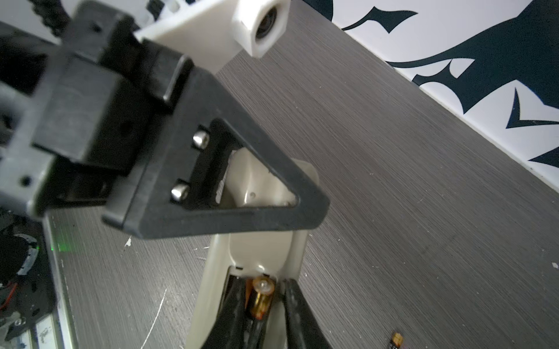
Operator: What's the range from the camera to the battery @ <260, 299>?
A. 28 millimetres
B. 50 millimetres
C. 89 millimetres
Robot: C
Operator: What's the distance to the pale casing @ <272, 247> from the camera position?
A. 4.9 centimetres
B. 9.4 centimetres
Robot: B
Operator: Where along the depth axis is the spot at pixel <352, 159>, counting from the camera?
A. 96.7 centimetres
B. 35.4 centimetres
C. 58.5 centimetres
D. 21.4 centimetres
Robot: B
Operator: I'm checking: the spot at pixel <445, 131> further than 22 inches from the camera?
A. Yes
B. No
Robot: B
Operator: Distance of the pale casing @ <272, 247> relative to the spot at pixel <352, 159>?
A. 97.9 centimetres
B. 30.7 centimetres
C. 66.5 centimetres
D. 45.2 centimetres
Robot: B
